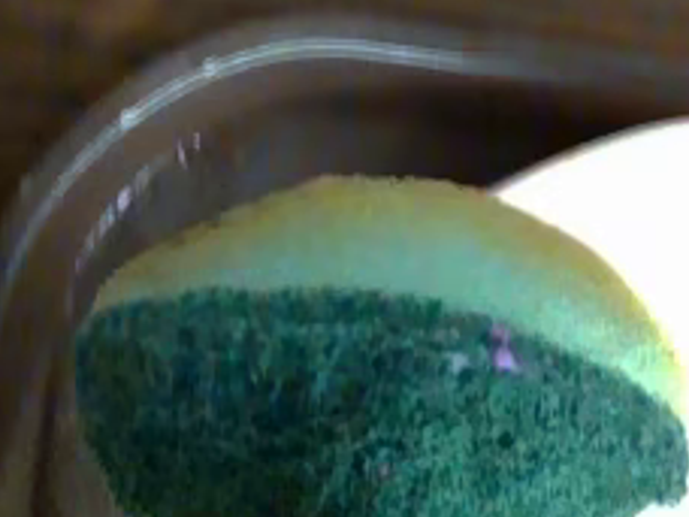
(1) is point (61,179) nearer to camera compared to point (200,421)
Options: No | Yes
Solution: No
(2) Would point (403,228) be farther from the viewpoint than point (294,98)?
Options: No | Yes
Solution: No
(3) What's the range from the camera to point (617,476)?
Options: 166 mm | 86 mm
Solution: 86 mm
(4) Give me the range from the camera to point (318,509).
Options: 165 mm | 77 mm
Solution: 77 mm
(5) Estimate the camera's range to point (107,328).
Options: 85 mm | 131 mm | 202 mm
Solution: 85 mm
